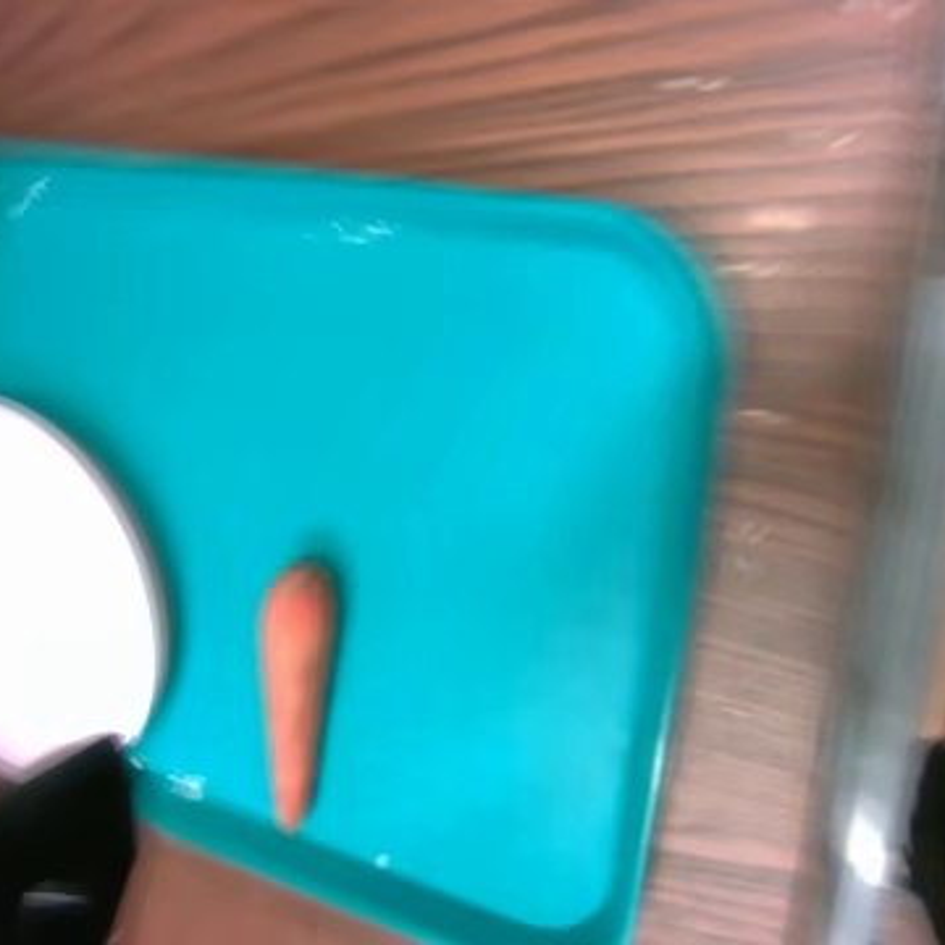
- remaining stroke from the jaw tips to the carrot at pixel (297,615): 204 millimeters
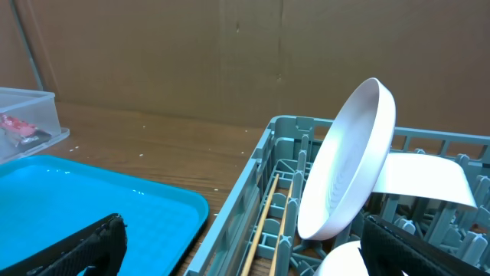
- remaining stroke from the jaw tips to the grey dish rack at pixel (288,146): 333 millimeters
